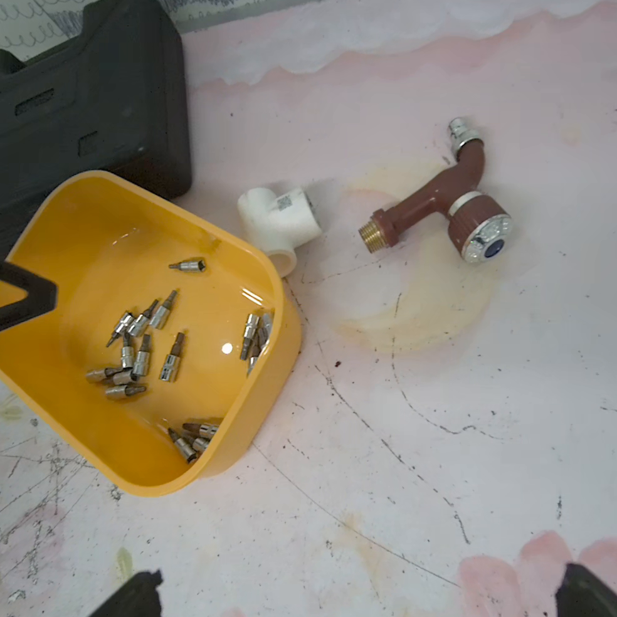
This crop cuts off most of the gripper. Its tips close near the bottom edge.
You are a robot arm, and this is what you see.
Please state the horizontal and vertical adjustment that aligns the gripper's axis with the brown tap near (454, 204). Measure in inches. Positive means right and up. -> [2.6, 1.7]
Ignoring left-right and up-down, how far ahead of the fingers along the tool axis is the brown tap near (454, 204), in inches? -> 9.2
